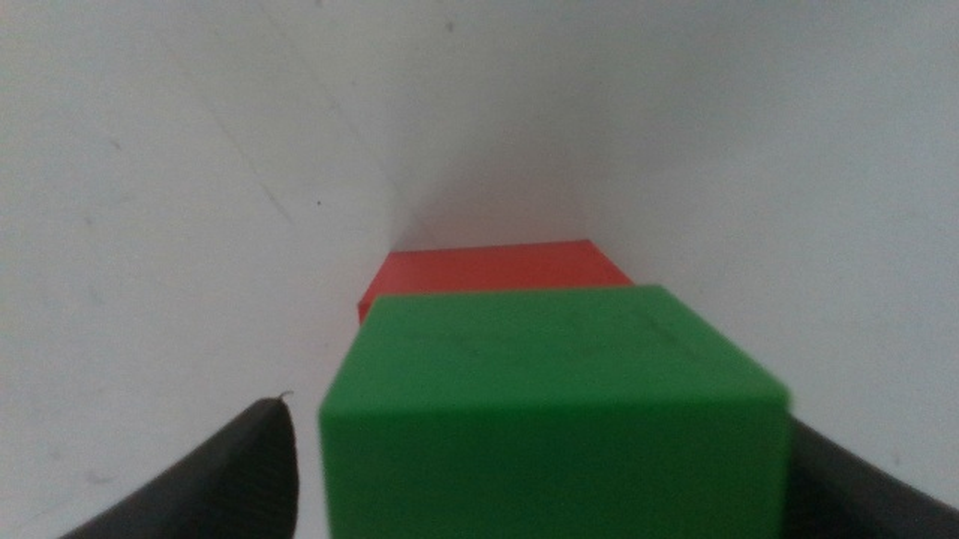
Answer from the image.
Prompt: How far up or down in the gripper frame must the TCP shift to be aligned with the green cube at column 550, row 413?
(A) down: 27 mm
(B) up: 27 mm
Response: (B)

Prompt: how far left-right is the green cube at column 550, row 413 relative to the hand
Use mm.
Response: Right: 3 mm.

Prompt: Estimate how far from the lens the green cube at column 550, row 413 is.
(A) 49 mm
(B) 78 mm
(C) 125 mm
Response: (B)

